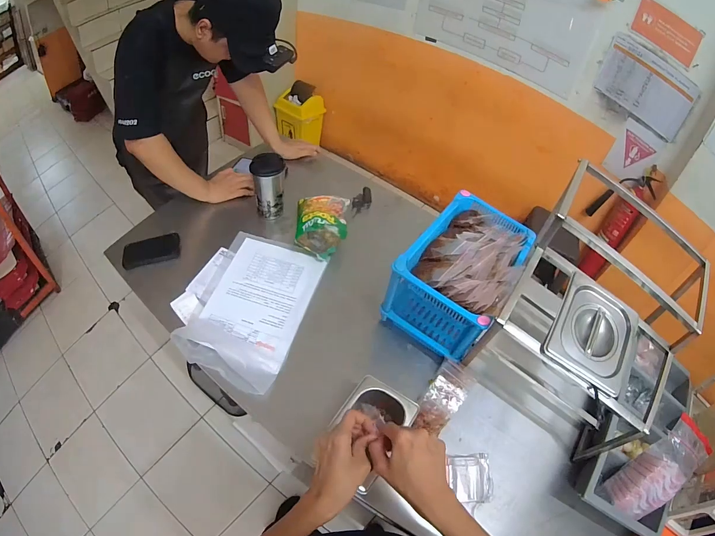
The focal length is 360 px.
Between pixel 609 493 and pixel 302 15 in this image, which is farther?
pixel 302 15

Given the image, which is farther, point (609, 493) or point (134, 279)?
point (134, 279)

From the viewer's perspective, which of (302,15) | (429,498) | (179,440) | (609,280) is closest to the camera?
(429,498)

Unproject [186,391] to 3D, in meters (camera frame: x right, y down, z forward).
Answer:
(-0.711, 0.503, 1.321)

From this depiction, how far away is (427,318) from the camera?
2.535 ft

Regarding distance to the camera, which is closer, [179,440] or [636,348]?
[636,348]

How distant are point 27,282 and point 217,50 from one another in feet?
5.210

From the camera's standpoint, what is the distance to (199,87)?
872 mm

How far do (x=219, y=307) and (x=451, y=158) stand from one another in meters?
1.483

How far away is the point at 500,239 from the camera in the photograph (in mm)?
703

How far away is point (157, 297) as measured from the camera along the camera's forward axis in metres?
0.738

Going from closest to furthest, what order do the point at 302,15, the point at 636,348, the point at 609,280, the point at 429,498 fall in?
the point at 429,498, the point at 636,348, the point at 609,280, the point at 302,15

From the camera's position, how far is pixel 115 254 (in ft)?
2.592

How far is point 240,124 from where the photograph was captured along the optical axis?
7.157 feet

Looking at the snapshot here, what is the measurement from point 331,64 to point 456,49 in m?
0.807

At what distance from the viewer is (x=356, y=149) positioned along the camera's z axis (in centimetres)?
225.9

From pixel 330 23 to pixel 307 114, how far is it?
1.993 feet

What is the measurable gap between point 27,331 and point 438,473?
2.067 metres

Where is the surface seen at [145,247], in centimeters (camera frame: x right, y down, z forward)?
(-55.1, -6.0, 82.4)

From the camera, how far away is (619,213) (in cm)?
131.5

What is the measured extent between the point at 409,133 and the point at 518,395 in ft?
5.085

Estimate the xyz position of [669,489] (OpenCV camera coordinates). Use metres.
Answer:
(0.632, 0.430, 0.410)

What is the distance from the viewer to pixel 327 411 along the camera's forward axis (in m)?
0.656
